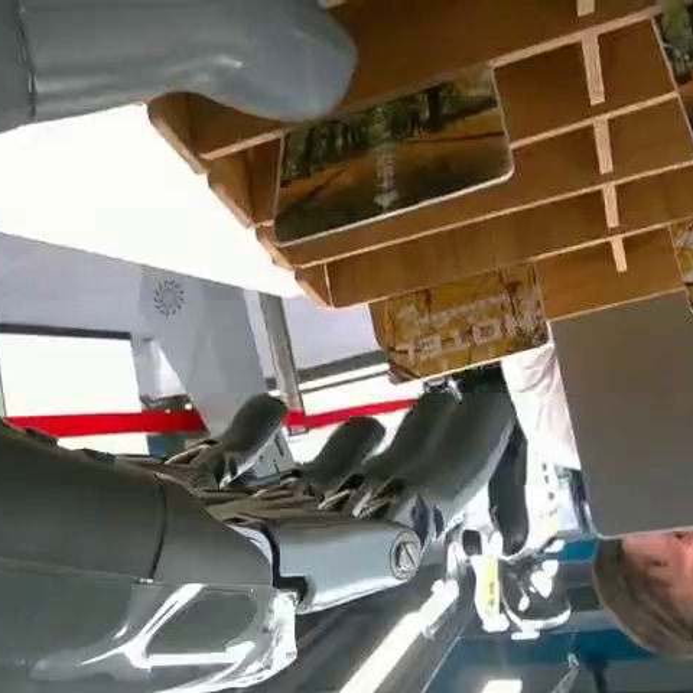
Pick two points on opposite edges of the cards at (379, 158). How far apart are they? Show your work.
Actual span ≈ 5.3 cm
Edges: (276, 192), (504, 118)
Apparent span = √((504 − 276)² + (192 − 118)²) = 240 px
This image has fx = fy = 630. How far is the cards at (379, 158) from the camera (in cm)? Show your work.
Depth = focal length × actual span / apparent span = 630 × 5.3 / 240 = 13.9 cm
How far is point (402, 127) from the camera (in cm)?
14.1
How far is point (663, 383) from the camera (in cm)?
32.1
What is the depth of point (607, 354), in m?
0.333
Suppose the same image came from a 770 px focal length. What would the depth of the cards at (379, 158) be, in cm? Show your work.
Depth = focal length × actual span / apparent span = 770 × 5.3 / 240 = 17.0 cm
